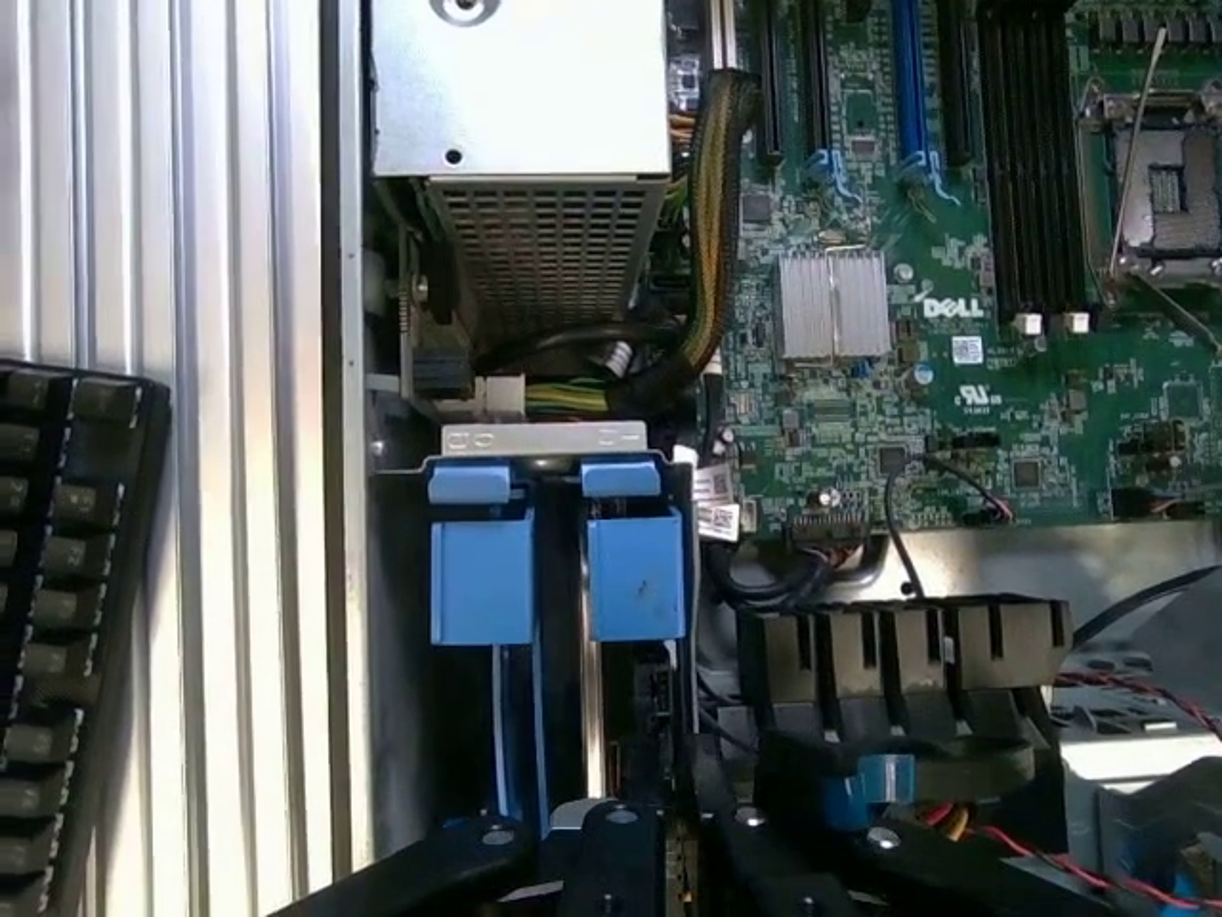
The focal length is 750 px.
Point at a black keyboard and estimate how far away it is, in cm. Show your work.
Location: (83, 434)
Edge pixels: (84, 373), (84, 866)
Size in pixels = 866 - 373 = 493 px
Real size ~ 18.7 cm
Distance = focal length * real size / size in pixels = 750 * 18.7 / 493 = 28.4 cm
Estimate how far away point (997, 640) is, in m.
0.229
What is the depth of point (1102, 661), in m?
0.286
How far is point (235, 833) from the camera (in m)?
0.304
